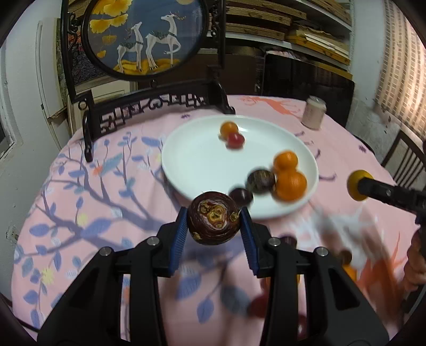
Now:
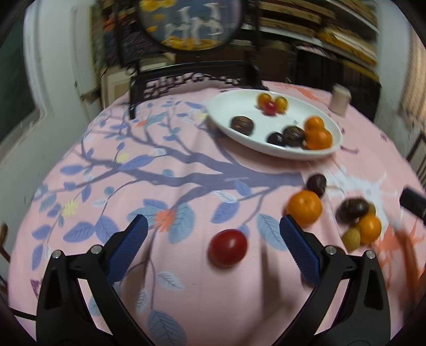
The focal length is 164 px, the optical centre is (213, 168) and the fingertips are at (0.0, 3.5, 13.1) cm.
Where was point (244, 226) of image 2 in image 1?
[208, 299]
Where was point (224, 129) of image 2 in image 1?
[178, 189]
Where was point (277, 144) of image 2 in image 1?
[241, 204]
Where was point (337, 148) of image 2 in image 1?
[312, 192]
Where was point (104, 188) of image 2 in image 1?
[72, 257]
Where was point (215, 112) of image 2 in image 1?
[170, 160]
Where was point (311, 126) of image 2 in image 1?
[282, 164]
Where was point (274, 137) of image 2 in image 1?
[238, 193]
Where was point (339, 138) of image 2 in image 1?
[315, 175]
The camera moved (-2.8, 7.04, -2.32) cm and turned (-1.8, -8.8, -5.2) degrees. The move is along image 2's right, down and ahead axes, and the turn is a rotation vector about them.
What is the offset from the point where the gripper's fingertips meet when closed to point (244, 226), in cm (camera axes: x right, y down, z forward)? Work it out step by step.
Match in image 1: (208, 299)
Lens distortion: too large to triangulate
Depth by eye: about 15.1 cm
Right of the camera: about 3.1 cm
Down from the camera: about 5.6 cm
Offset = (right, down, depth) - fingertips = (3.1, 5.6, 15.1) - (0.0, 3.5, 13.1) = (3.1, 2.1, 2.0) cm
Between the fingers? no
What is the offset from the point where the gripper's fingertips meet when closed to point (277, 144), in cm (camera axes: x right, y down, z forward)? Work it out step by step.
Match in image 1: (241, 204)
Lens distortion: small
Without the rotation = (241, 204) rotated by (1.8, 8.8, 5.2) degrees = (264, 203)
Shift in y = 203 - 144 = 59 px
Pixels from centre = 203 - 168 = 35 px
Depth = (focal length * move down - pixels from centre * move ahead) / shift = (164 * 7.04 - 35 * (-2.32)) / 59 = (1154.56 - (-81.2)) / 59 = 1235.76 / 59 = 20.9 cm
Right of the camera: about 8.7 cm
Down from the camera: about -3.2 cm
Offset = (right, down, depth) - fingertips = (8.7, -3.2, 20.9) - (0.0, 3.5, 13.1) = (8.7, -6.7, 7.8) cm
Between the fingers? no
